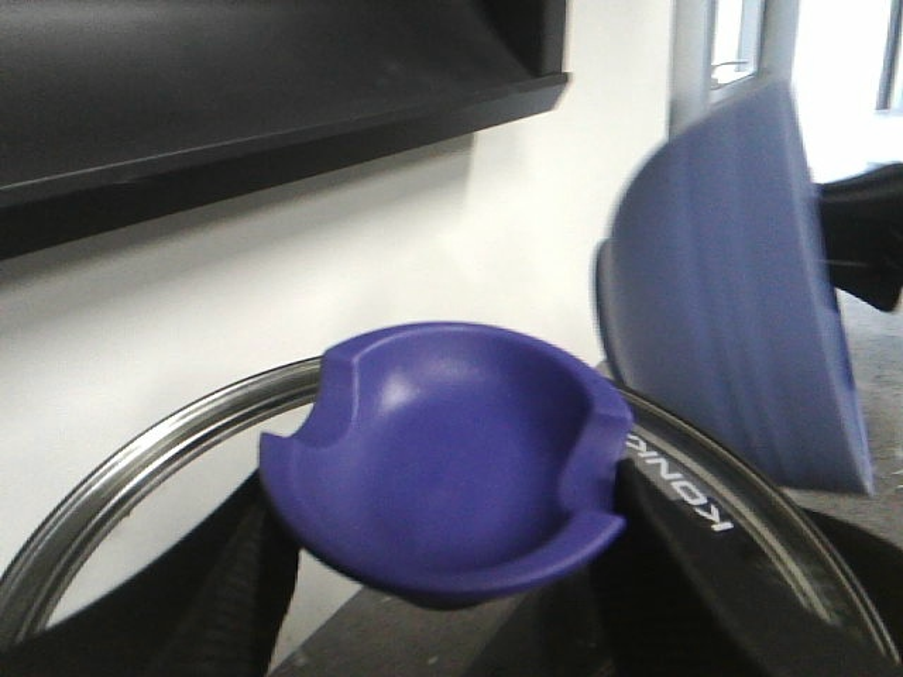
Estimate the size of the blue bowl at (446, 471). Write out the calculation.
Actual span ≈ 5.3 cm
Opposite edges: (262, 447), (613, 480)
Apparent span = √((613 - 262)² + (480 - 447)²) = 353 px
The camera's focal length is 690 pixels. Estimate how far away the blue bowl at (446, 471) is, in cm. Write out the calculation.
Distance from the camera = focal length · actual span / apparent span = 690 · 5.3 / 353 = 10.4 cm
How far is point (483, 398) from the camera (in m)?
0.12
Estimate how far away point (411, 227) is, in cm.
46.0
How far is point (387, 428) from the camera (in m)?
0.12
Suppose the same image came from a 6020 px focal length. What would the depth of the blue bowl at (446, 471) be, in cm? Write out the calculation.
Distance from the camera = focal length · actual span / apparent span = 6020 · 5.3 / 353 = 90.4 cm
